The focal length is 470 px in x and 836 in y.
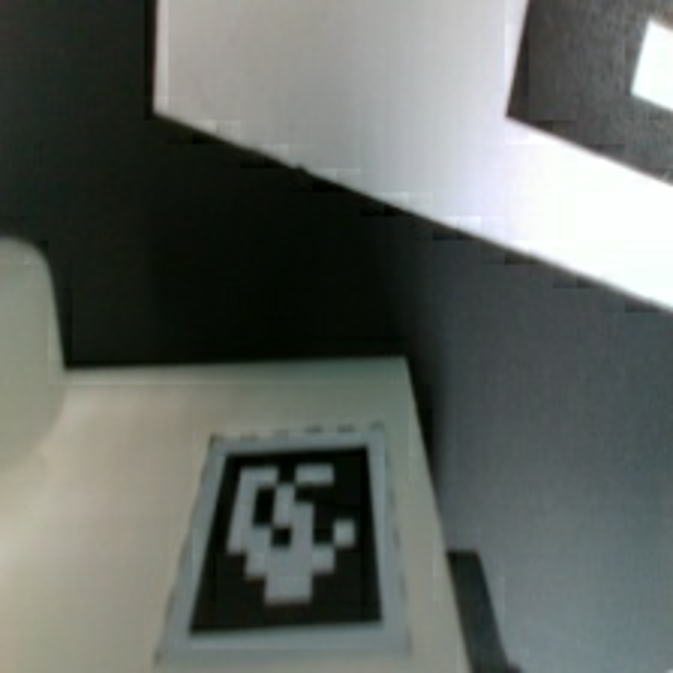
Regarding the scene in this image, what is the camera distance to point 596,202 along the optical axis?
3.03 inches

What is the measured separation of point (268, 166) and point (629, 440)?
0.070 m

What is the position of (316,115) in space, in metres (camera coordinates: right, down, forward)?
(-0.004, -0.019, 0.074)

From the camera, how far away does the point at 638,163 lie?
0.248ft

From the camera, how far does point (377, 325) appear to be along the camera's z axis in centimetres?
8.2

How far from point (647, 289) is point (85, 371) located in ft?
0.318

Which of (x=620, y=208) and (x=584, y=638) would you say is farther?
(x=584, y=638)

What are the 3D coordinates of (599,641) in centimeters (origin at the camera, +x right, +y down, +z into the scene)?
(5.3, 3.6, 9.7)

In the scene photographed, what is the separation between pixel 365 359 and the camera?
0.083 m

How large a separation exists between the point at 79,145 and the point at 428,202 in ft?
0.182

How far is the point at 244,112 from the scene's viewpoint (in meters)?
0.074

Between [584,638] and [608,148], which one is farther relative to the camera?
[584,638]

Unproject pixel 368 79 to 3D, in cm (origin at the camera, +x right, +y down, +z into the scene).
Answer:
(0.4, -2.2, 7.3)

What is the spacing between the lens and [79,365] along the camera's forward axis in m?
0.083

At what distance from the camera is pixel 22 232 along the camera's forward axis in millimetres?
78

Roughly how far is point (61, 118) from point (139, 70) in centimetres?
1.3

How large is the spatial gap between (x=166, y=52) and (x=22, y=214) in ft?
0.096

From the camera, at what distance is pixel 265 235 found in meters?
0.078

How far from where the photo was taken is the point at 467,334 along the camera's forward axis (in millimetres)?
82
